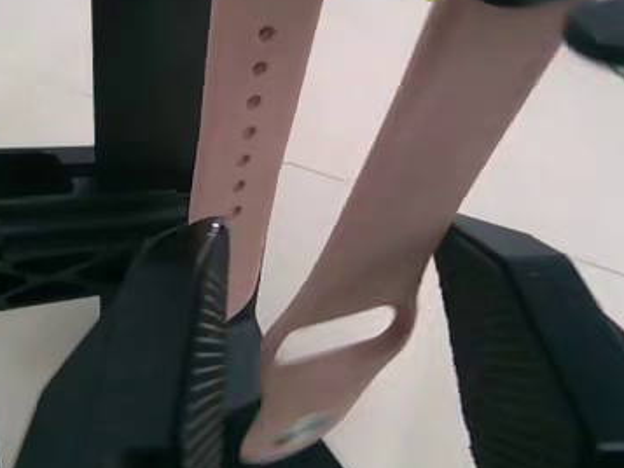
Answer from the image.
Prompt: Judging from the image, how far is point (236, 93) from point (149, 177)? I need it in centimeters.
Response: Around 5.6cm.

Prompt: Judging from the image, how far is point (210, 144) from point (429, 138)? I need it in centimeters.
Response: Around 4.4cm.

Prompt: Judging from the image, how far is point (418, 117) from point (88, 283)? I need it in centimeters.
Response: Around 9.1cm.

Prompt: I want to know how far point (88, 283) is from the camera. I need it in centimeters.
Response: I'd estimate 14.3cm.

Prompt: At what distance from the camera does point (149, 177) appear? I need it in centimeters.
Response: 15.4cm or so.

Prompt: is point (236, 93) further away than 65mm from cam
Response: Yes.

